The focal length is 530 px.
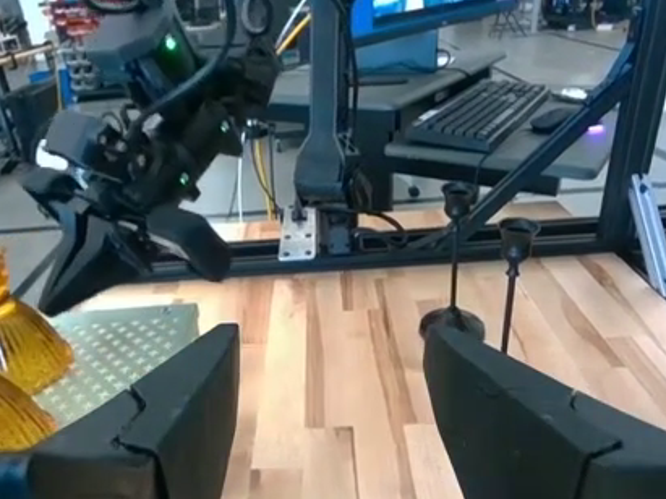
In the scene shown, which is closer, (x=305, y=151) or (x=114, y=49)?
(x=114, y=49)

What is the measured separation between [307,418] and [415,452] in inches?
3.96

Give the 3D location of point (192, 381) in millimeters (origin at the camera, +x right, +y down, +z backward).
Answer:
(-21, 20, -76)

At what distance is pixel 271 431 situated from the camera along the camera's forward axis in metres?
0.466

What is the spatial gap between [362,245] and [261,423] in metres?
0.330

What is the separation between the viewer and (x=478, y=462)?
85mm

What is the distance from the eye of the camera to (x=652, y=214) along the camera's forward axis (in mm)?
657

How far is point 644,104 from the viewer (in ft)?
2.041

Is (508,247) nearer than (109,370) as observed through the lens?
No

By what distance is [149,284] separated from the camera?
0.709 meters

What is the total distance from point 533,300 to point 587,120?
22.6cm

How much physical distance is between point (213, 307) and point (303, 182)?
19.4 centimetres

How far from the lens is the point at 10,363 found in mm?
313

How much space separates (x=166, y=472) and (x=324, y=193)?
0.606 meters

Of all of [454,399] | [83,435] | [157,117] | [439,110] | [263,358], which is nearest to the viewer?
[83,435]

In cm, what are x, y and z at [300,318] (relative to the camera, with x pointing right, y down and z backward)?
(-4.0, 8.2, -62.3)

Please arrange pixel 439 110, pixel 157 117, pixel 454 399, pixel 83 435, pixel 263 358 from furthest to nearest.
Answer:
pixel 439 110 > pixel 263 358 > pixel 157 117 > pixel 454 399 > pixel 83 435

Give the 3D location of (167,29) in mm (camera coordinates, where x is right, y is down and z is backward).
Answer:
(-115, -152, -355)

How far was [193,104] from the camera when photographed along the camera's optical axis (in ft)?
1.306

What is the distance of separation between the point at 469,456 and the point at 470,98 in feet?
3.679

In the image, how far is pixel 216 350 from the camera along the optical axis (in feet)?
0.290

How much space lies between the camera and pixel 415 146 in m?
0.974

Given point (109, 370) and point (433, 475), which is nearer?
point (109, 370)
